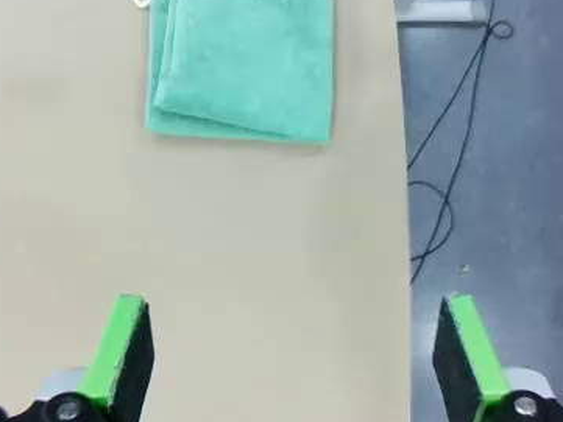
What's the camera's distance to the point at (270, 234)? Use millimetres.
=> 546 millimetres from the camera.
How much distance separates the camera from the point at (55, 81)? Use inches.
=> Estimated at 21.5 inches.
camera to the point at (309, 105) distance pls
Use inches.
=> It's 20.9 inches away.
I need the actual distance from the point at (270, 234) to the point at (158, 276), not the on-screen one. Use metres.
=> Around 0.117 metres.
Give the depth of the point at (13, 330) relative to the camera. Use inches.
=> Its depth is about 21.1 inches.
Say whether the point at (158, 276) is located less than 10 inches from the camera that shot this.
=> Nope
